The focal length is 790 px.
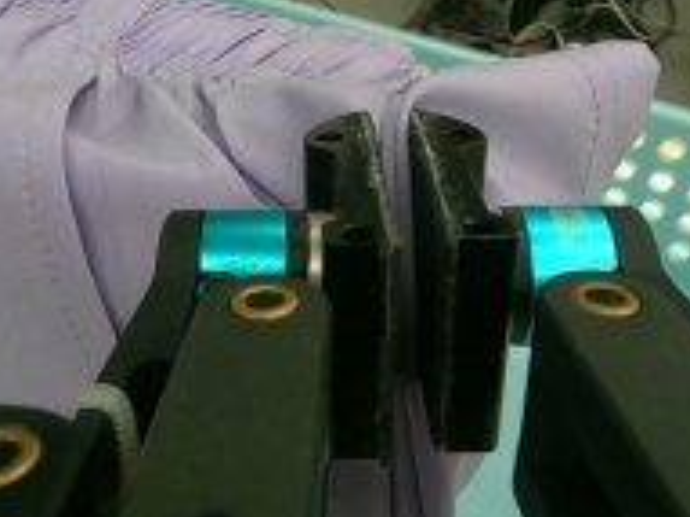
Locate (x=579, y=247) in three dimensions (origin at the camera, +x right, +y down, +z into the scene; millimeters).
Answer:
(26, -1, 87)

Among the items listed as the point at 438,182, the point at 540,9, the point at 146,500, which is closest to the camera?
the point at 146,500

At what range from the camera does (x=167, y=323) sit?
7.5 cm

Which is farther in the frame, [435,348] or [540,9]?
[540,9]

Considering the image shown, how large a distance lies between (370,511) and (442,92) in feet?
0.174

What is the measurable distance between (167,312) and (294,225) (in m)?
0.018

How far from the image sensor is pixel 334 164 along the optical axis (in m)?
0.095

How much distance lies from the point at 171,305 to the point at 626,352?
42mm

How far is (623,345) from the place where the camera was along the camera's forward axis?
2.71 inches

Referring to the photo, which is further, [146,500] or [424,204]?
[424,204]

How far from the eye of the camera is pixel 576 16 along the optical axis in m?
1.603

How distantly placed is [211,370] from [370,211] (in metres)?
0.030

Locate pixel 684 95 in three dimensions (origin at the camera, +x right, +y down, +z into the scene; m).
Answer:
(0.639, -0.307, 1.480)

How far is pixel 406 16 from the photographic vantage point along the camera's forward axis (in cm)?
171.1

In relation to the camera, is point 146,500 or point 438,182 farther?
point 438,182

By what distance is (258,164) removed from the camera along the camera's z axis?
0.104m

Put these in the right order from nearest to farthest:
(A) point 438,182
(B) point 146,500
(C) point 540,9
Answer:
(B) point 146,500 < (A) point 438,182 < (C) point 540,9

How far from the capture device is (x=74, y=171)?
0.104 meters

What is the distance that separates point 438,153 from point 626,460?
45mm

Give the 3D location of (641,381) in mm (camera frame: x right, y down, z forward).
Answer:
(24, 10, 65)

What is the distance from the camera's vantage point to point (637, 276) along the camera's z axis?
8.5 centimetres

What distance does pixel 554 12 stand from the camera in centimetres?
161.8
